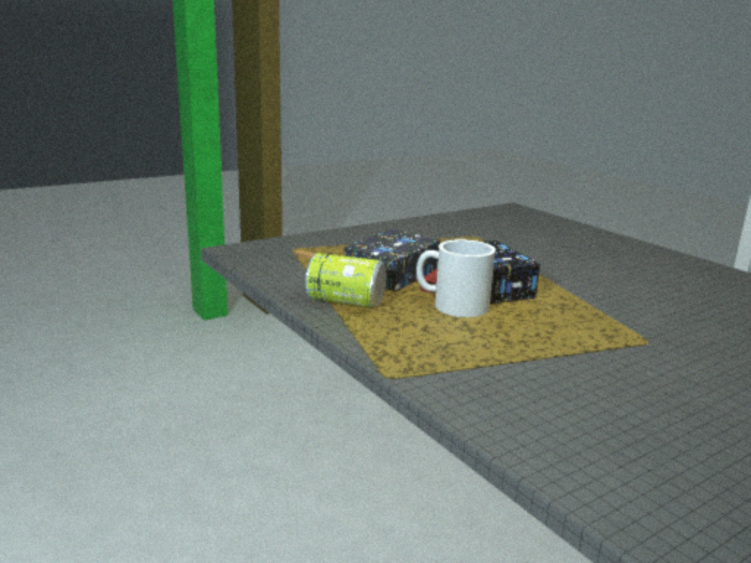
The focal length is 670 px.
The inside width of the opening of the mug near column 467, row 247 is 7.5 centimetres.
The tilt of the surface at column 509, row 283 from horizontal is 90 deg.
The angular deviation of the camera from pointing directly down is 70 deg.
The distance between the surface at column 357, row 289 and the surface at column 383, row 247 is 16.9 centimetres.
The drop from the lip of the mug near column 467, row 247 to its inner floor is 8.9 centimetres.
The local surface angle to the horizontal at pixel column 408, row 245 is 2 deg.
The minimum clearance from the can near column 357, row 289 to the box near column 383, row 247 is 3.7 centimetres.
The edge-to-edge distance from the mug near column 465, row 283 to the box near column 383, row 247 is 4.1 centimetres.
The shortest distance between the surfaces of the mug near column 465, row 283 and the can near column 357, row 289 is 4.9 centimetres.
